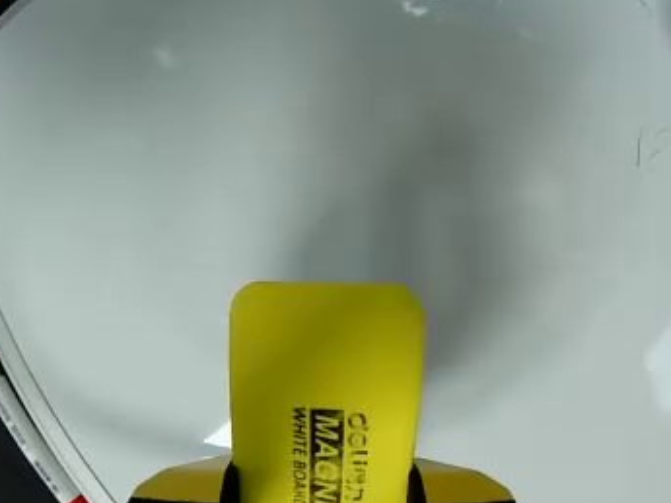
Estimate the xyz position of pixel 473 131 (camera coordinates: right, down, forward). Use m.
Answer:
(0.062, -0.055, 0.173)

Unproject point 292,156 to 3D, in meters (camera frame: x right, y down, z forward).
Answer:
(-0.018, -0.041, 0.171)

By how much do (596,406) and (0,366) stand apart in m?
0.32

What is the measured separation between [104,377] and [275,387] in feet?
0.40

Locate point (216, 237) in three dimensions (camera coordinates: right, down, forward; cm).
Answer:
(-5.0, -0.6, 16.8)

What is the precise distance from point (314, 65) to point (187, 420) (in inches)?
6.68

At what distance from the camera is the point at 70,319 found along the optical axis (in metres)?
0.16

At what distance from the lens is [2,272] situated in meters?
0.17

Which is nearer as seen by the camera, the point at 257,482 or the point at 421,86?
the point at 257,482

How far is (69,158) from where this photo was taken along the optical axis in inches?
6.72

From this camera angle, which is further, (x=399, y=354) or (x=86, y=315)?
(x=86, y=315)

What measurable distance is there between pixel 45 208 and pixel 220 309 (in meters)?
0.11

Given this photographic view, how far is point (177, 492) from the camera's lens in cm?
7.2

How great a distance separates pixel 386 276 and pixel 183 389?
10.0cm

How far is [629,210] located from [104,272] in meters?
0.26

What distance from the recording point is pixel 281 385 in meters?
0.09

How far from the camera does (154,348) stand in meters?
0.16

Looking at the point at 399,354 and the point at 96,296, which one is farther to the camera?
the point at 96,296

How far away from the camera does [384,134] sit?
17.2 cm

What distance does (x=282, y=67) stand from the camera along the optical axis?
175 mm

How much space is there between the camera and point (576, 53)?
17.7 centimetres
